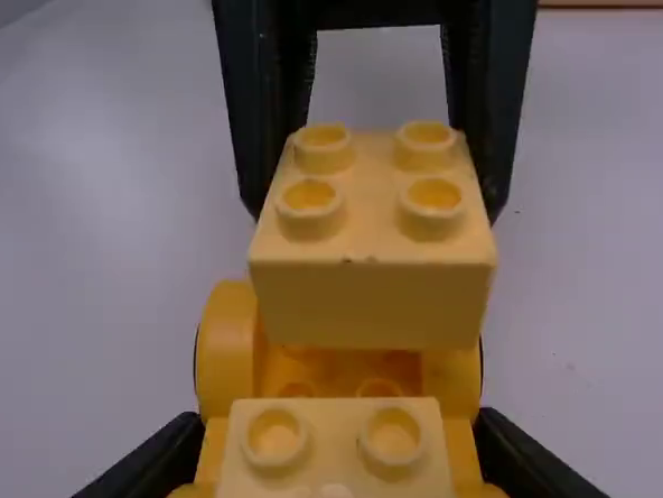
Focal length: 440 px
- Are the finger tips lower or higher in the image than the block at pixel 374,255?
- lower
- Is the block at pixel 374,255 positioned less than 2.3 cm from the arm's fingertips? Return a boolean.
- false
